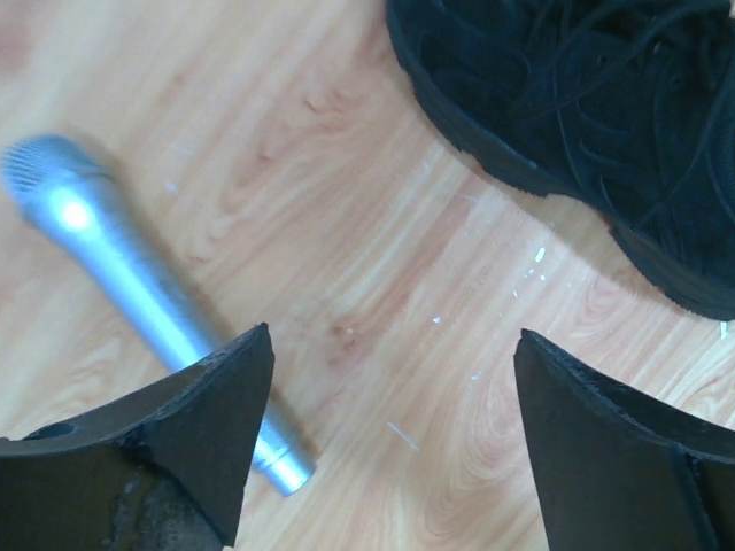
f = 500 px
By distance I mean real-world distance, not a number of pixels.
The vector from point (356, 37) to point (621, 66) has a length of 0.153 meters.
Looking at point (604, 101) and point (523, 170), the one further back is point (523, 170).
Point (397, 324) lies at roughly 0.289 meters from the camera.
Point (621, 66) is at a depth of 0.196 meters.
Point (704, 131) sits 0.181 meters from the camera.
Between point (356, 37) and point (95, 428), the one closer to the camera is point (95, 428).
